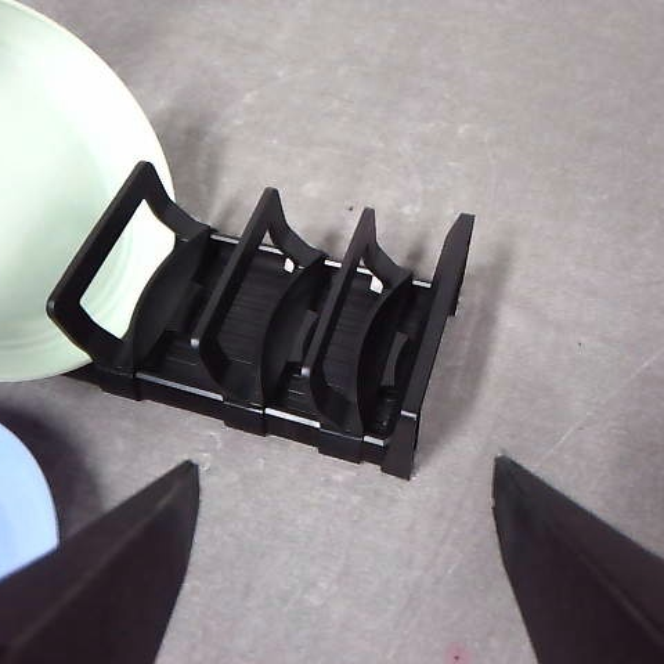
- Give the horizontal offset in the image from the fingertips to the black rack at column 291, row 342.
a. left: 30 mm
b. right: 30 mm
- a
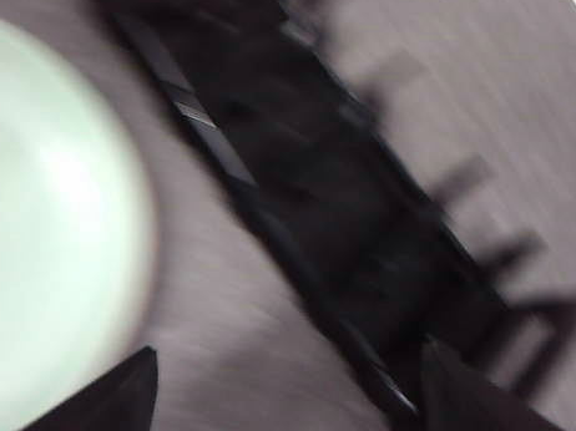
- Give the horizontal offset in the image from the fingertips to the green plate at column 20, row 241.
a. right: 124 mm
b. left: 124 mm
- b
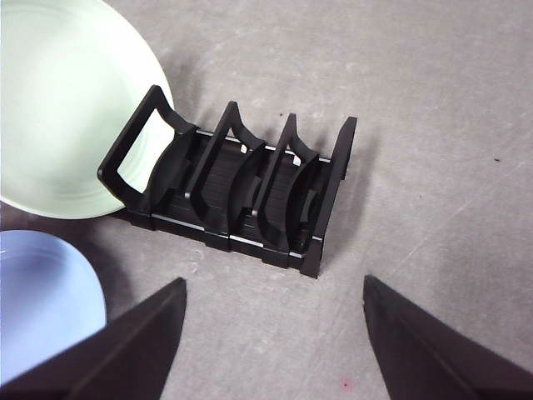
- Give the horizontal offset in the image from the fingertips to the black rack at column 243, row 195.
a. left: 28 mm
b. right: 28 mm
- a
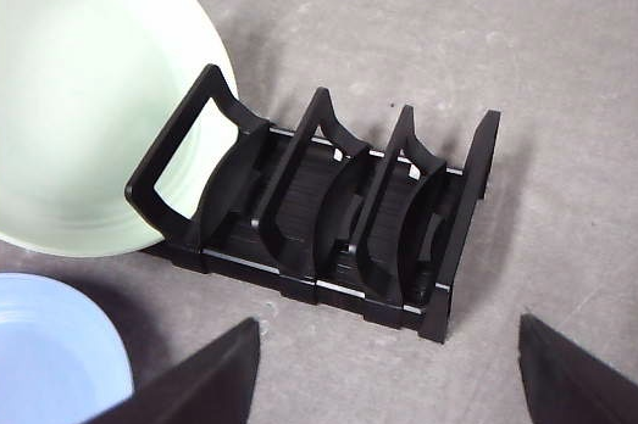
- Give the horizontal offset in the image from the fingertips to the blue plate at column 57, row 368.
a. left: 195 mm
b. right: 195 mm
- a
